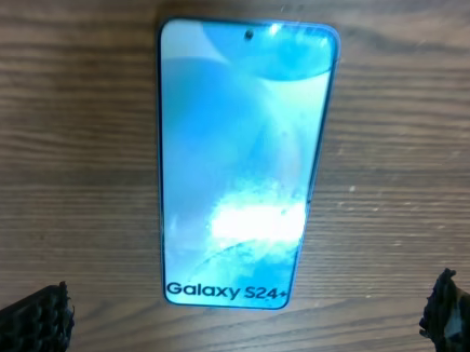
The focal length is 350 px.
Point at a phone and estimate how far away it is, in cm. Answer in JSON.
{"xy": [245, 71], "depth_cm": 14.7}
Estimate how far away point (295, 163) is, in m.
0.17
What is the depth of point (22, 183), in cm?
18.0
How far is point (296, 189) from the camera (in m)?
0.17
